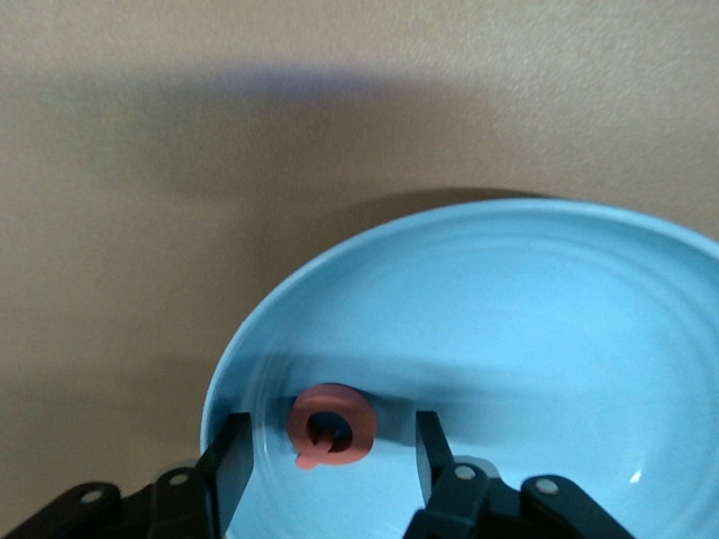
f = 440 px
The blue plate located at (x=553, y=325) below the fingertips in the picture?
no
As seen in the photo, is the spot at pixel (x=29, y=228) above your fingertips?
yes
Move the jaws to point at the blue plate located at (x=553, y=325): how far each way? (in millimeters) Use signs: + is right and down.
(72, -45)
